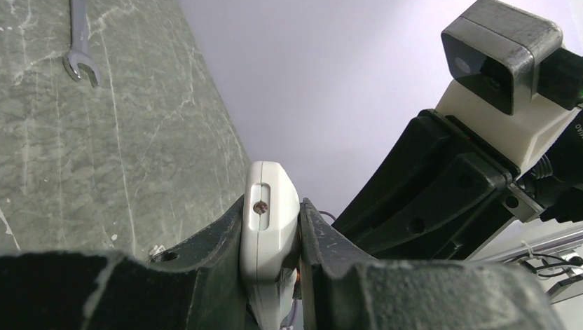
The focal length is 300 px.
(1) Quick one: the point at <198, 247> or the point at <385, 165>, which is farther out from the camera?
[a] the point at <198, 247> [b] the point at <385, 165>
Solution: b
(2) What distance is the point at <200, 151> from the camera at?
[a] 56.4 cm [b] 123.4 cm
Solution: a
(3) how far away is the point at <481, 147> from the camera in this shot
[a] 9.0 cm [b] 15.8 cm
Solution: b
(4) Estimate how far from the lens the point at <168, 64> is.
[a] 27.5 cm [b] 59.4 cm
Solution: b
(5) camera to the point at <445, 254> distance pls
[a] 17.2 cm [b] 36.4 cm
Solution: a
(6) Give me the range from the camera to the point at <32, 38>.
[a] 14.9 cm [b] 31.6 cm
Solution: b
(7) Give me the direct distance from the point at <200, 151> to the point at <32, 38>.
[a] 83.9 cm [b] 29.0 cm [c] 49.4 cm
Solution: b
